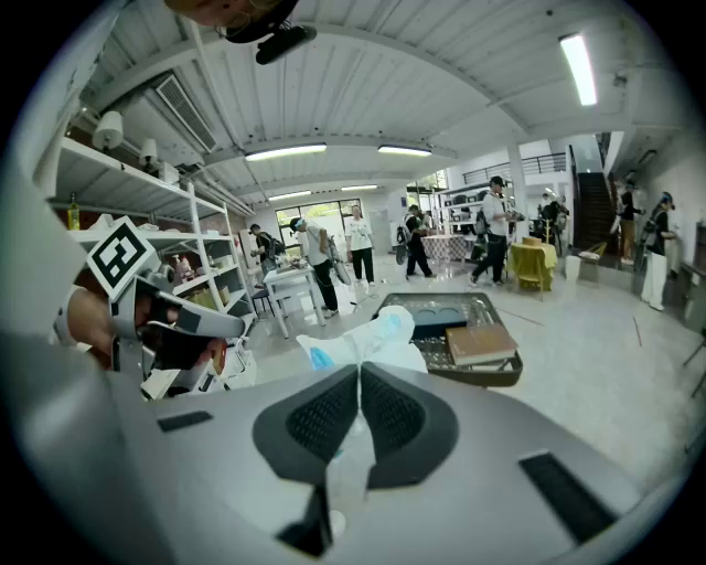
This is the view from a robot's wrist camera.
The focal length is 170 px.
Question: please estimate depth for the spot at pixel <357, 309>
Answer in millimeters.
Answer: 2435

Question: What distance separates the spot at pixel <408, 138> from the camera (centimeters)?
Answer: 270.8

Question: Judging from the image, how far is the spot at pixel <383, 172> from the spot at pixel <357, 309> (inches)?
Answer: 177.2

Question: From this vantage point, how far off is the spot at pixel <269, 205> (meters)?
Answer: 4.622

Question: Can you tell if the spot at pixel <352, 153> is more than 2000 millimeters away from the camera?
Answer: Yes.

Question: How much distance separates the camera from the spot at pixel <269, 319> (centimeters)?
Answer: 257.9

